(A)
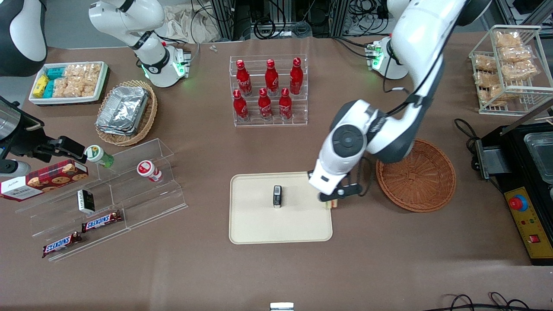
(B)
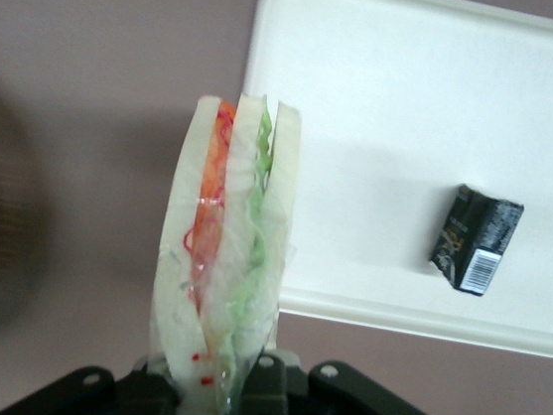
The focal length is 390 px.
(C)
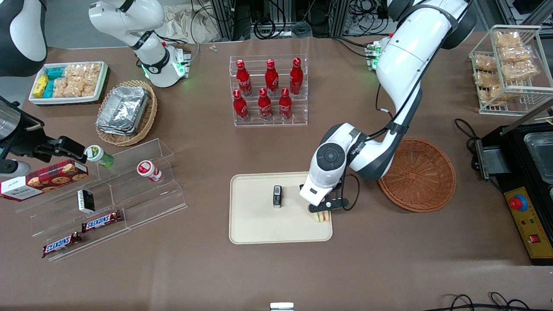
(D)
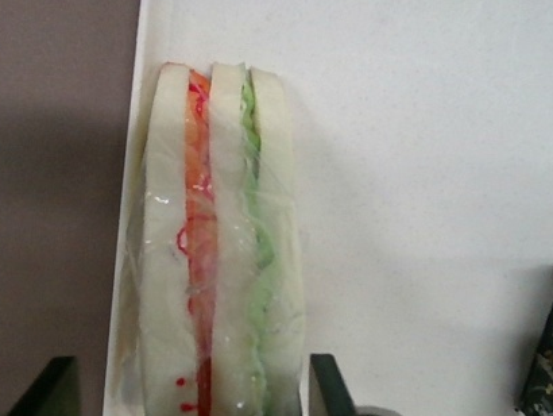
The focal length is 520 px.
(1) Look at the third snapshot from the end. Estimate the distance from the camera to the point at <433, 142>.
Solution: 31.0 cm
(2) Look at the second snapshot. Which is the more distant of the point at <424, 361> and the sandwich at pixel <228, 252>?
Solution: the point at <424, 361>
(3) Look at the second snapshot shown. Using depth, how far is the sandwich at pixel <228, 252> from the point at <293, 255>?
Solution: 21.9 cm
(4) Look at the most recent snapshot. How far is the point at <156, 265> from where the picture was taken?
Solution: 14.1 cm
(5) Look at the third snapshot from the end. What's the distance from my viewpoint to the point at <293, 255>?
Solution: 33.1 cm
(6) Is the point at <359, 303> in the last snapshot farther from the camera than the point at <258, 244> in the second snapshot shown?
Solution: yep
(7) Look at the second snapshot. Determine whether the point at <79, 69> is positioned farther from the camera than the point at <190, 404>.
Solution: yep
